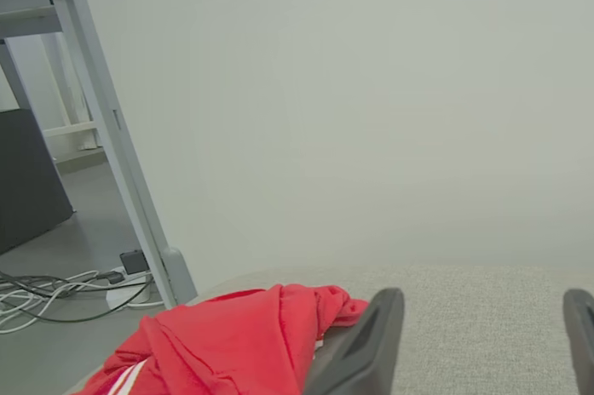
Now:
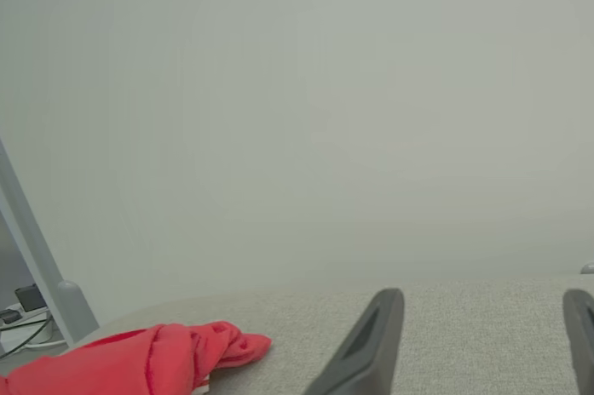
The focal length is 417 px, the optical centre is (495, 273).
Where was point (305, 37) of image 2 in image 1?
[401, 27]
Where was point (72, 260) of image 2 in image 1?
[179, 229]
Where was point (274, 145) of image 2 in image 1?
[365, 131]
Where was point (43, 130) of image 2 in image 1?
[162, 109]
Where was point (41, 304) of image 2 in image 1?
[143, 268]
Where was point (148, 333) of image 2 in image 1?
[272, 290]
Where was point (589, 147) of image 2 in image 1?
out of view
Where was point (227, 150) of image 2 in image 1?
[322, 133]
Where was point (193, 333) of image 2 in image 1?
[315, 292]
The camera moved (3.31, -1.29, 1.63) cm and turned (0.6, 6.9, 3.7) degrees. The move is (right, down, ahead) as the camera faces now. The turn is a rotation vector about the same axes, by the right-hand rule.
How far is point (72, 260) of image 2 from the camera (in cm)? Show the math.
Match in image 1: (179, 229)
Lens distortion: too large to triangulate
Depth ~ 70.8 cm
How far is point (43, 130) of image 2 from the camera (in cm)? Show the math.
Match in image 1: (162, 109)
Lens distortion: too large to triangulate
Depth ~ 60.7 cm
